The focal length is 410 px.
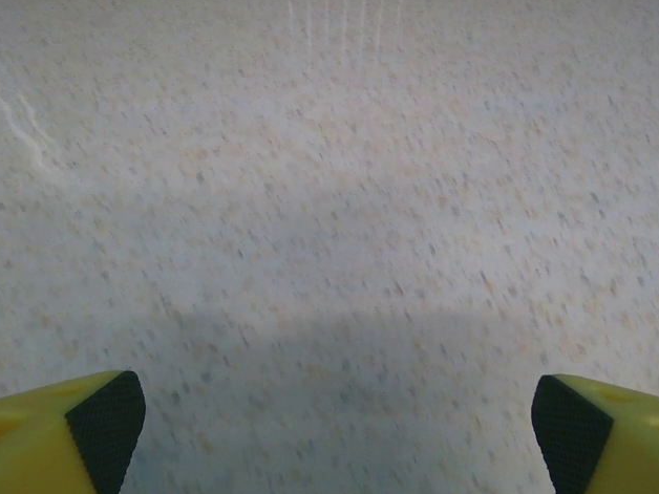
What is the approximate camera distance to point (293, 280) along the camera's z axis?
0.599 feet

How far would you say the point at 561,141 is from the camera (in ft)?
0.80

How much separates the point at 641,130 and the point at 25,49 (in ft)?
1.42

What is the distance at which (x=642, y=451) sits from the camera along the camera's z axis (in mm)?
61

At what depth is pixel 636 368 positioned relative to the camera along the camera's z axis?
15.9cm

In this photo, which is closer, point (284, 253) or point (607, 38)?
point (284, 253)

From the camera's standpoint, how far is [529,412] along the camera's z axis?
149 mm

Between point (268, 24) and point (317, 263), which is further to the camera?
point (268, 24)

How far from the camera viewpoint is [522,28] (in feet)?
1.09

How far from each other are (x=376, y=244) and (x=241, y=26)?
240 millimetres

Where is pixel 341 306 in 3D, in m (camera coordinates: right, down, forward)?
(0.005, 0.026, 0.175)

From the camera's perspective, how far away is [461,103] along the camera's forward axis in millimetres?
266

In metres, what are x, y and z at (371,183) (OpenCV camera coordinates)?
(0.023, -0.034, 0.220)

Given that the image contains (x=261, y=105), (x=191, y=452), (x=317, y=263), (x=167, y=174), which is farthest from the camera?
(x=261, y=105)

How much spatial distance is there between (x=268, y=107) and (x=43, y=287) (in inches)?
6.32

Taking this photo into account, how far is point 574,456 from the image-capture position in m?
0.08

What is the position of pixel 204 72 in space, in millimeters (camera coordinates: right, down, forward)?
(-88, -122, 284)

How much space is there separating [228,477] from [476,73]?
28.8 cm

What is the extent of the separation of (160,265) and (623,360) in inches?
7.88

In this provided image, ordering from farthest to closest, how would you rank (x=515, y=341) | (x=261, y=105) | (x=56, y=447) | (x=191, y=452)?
(x=261, y=105) → (x=515, y=341) → (x=191, y=452) → (x=56, y=447)

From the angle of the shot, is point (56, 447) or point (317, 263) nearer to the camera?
point (56, 447)

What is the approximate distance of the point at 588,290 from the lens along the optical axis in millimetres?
181
